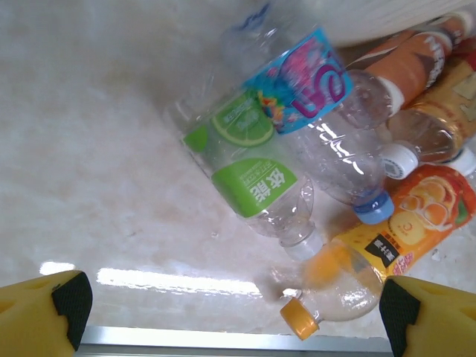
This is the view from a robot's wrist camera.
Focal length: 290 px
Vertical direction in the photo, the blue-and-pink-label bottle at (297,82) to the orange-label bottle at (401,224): down.
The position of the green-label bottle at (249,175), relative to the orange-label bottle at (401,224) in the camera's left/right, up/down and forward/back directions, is 5 inches to the left, 2 inches up and 2 inches back.
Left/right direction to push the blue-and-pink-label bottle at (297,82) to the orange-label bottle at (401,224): right.
